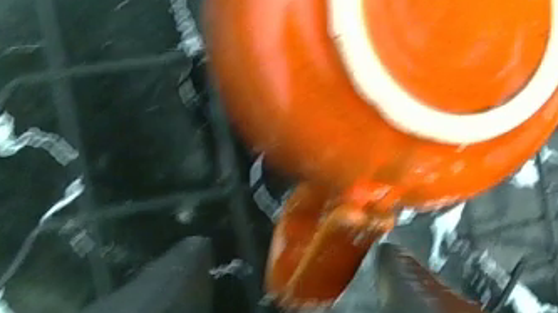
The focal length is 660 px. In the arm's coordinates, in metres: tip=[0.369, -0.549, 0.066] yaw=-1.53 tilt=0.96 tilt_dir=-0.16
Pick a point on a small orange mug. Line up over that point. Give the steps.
Small orange mug: at (409, 22)
Going straight down, the gripper lands at: (289, 262)
Offset right in the image ≈ 0.011 m
Offset up in the image ≈ 0.046 m
Image right, in the arm's axes = (cos(yaw), sin(yaw)) = (cos(-1.53), sin(-1.53)) = (0.041, -0.999)
Image up, in the arm's axes = (-sin(yaw), cos(yaw)) = (0.999, 0.041)
Move = offset right × image right + offset up × image up = 0.011 × (0.041, -0.999) + 0.046 × (0.999, 0.041) = (0.046, -0.009) m
Target = tip + move = (0.369, -0.549) + (0.046, -0.009) = (0.415, -0.558) m
Distance to move = √(0.046² + (-0.009)²) = 0.047 m
Lined up already (within 0.02 m)? 0.047 ≥ 0.02, so no
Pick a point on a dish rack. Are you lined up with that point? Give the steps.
Dish rack: at (49, 89)
Going straight down, the gripper lands at: (289, 262)
Offset right in the image ≈ -0.057 m
Offset up in the image ≈ 0.045 m
Image right, in the arm's axes = (cos(yaw), sin(yaw)) = (cos(-1.53), sin(-1.53)) = (0.041, -0.999)
Image up, in the arm's axes = (-sin(yaw), cos(yaw)) = (0.999, 0.041)
Move = offset right × image right + offset up × image up = -0.057 × (0.041, -0.999) + 0.045 × (0.999, 0.041) = (0.043, 0.059) m
Target = tip + move = (0.369, -0.549) + (0.043, 0.059) = (0.412, -0.490) m
Distance to move = √(0.043² + 0.059²) = 0.073 m
Lined up (within 0.02 m)? 0.073 ≥ 0.02, so no
